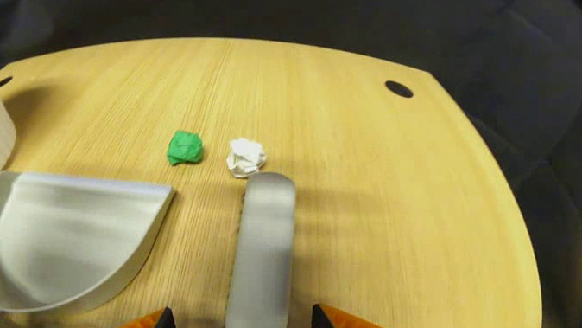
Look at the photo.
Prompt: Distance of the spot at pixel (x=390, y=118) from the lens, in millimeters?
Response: 339 millimeters

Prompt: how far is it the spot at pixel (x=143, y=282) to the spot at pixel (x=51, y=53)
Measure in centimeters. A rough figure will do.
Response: 66 centimeters

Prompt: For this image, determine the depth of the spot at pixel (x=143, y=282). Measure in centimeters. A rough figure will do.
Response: 15 centimeters

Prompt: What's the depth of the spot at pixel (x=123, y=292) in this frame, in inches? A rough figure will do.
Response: 6 inches

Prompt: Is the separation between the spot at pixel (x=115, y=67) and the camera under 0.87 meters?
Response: yes

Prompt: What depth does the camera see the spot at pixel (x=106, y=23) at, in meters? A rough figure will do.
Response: 0.40 meters

